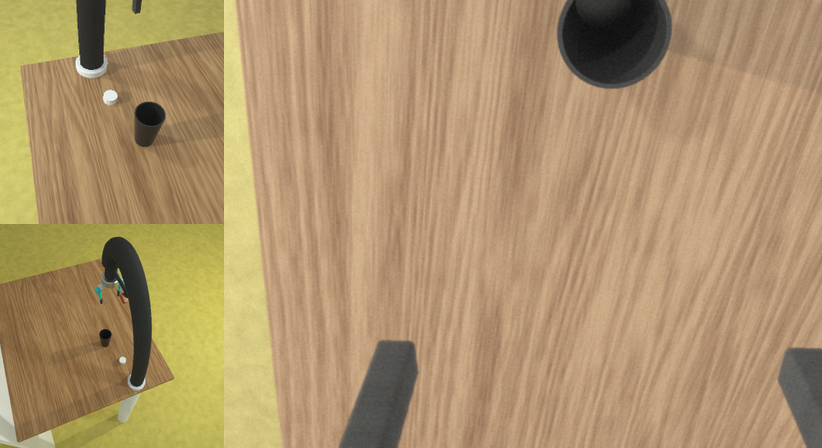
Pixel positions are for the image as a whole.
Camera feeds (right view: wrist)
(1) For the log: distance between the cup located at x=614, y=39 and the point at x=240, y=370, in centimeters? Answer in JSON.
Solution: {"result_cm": 191.6}
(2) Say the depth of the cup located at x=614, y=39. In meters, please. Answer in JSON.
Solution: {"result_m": 0.419}
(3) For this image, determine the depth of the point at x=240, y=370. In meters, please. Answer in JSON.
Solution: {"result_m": 1.968}
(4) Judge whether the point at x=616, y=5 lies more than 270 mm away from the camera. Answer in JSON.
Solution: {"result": true}
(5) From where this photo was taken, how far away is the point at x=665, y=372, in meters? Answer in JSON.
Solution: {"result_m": 0.617}
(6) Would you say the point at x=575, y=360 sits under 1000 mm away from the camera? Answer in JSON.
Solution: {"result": true}
